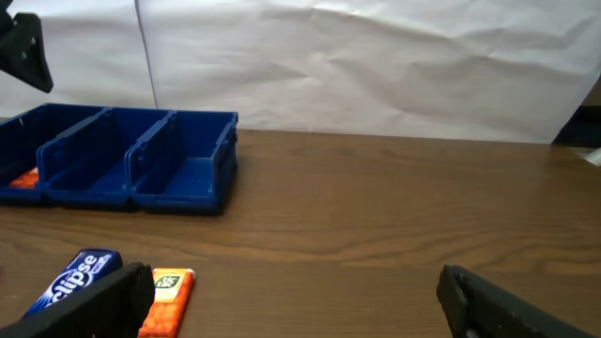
Seen from the camera, point (26, 191) lies at a depth of 0.348 meters.
Weighing point (228, 253) against point (522, 115) for camera distance, the nearer is point (228, 253).
From point (59, 80) to point (26, 191) it is 0.332 meters.
The depth of point (59, 80) is 0.575 meters.
Point (269, 44) has a depth from the camera of 0.528 meters.
The depth of point (232, 227) is 0.354 meters.
